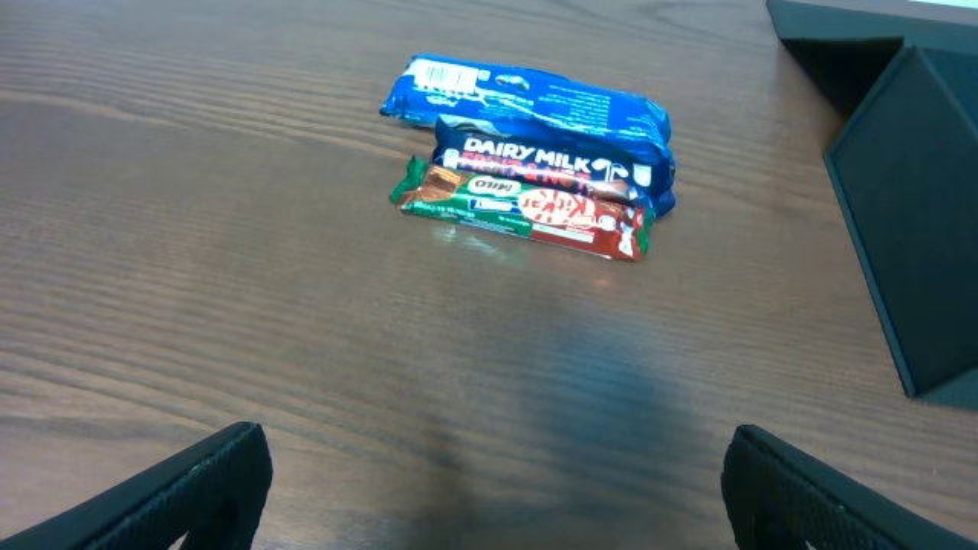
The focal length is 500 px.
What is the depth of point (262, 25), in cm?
39.8
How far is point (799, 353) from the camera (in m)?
0.240
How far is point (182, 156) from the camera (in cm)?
30.0
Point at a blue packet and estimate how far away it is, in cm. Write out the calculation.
Pixel: (500, 93)
Endpoints: (395, 84), (670, 128)
Size in the image = √((670 - 395)² + (128 - 84)²) = 278 px
True size ≈ 16.9 cm
Depth = focal length × true size / size in the image = 500 × 16.9 / 278 = 30.4 cm
